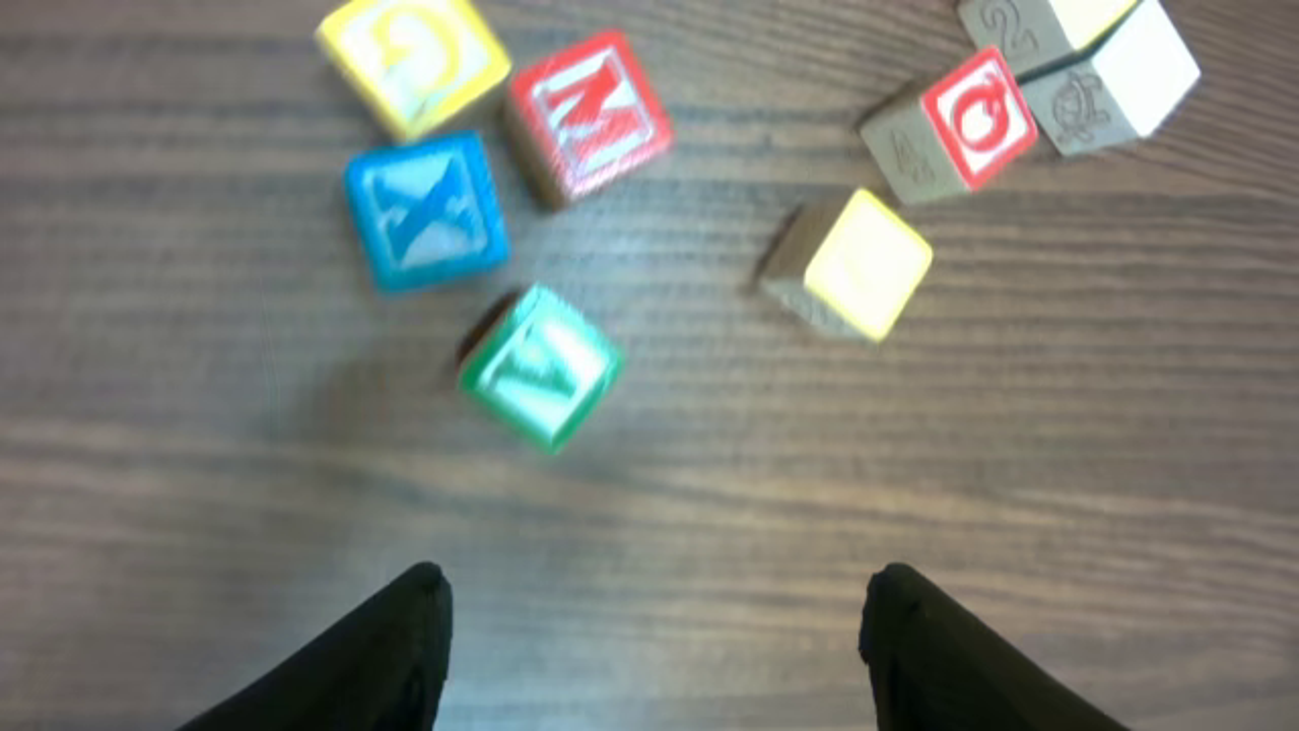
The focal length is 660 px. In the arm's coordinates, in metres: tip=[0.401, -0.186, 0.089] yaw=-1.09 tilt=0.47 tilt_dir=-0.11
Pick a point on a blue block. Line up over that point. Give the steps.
Blue block: pixel (421, 189)
Going straight down, the gripper lands at: (554, 460)
Error right in the image ≈ -0.034 m
Error up in the image ≈ 0.069 m
Image right, in the arm's axes = (cos(yaw), sin(yaw)) = (cos(-1.09), sin(-1.09)) = (0.462, -0.887)
Image up, in the arm's axes = (-sin(yaw), cos(yaw)) = (0.887, 0.462)
Move = error right · image right + error up · image up = -0.034 · (0.462, -0.887) + 0.069 · (0.887, 0.462) = (0.045, 0.062) m
New position = tip + move = (0.401, -0.186) + (0.045, 0.062) = (0.446, -0.124) m
Distance to move = √(0.045² + 0.062²) = 0.077 m
Lined up before moving (within 0.02 m)? 0.077 ≥ 0.02, so no
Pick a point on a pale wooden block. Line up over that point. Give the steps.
Pale wooden block: pixel (1103, 102)
Going straight down, the gripper lands at: (554, 460)
Error right in the image ≈ 0.158 m
Error up in the image ≈ 0.107 m
Image right, in the arm's axes = (cos(yaw), sin(yaw)) = (cos(-1.09), sin(-1.09)) = (0.462, -0.887)
Image up, in the arm's axes = (-sin(yaw), cos(yaw)) = (0.887, 0.462)
Move = error right · image right + error up · image up = 0.158 · (0.462, -0.887) + 0.107 · (0.887, 0.462) = (0.168, -0.091) m
New position = tip + move = (0.401, -0.186) + (0.168, -0.091) = (0.569, -0.277) m
Distance to move = √(0.168² + (-0.091)²) = 0.191 m
Lined up before moving (within 0.02 m)? 0.191 ≥ 0.02, so no
